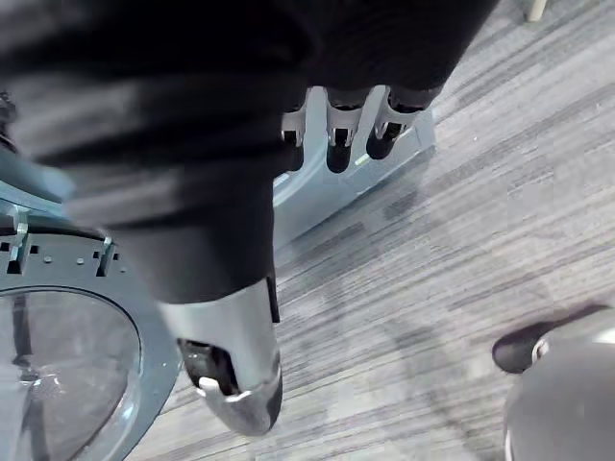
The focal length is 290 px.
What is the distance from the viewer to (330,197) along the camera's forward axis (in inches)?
19.17

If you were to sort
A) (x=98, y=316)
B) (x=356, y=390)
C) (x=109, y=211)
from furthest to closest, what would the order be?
(x=356, y=390), (x=98, y=316), (x=109, y=211)

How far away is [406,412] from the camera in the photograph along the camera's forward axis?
1.806 feet

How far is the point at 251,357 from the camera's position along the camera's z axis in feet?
0.301

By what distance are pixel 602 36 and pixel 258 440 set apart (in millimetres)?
1036

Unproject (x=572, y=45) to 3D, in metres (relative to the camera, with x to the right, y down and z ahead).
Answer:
(0.471, -0.339, 0.484)

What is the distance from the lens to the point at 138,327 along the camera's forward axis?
15.12 inches

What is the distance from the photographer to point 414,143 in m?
0.481

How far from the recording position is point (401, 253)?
0.578 meters

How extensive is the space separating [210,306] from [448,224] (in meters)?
0.553

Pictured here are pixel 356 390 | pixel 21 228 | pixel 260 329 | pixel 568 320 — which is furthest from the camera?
pixel 356 390

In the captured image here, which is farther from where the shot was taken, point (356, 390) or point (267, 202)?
point (356, 390)

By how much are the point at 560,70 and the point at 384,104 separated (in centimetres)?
61.0

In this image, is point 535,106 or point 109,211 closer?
point 109,211

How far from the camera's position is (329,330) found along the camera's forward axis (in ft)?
2.059

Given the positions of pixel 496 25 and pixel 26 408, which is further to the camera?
pixel 496 25

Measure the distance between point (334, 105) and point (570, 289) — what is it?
0.556m

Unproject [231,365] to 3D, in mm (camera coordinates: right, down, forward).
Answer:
(-21, 39, 90)

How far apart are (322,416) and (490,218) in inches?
20.34

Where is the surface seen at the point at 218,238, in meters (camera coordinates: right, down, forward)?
(-0.019, -0.001, 0.068)

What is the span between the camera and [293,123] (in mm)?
152

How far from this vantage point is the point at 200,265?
0.236 feet

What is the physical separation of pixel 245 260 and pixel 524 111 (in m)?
0.639
